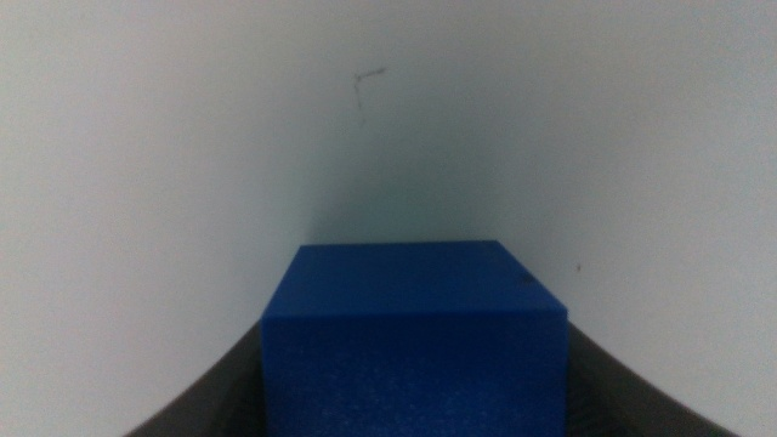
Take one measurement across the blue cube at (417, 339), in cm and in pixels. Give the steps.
Physical size ~ 5.5 cm
Edge pixels: (262, 339), (566, 339)
Size in pixels = 566 - 262 = 304 px
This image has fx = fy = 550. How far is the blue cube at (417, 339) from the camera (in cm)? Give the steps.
Depth = focal length * physical size / size in pixels = 550 * 5.5 / 304 = 10.0 cm
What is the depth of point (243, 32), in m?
0.141
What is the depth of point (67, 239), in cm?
14.8
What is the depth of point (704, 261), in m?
0.163
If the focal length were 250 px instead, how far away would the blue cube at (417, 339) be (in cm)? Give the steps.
Depth = focal length * physical size / size in pixels = 250 * 5.5 / 304 = 4.5 cm
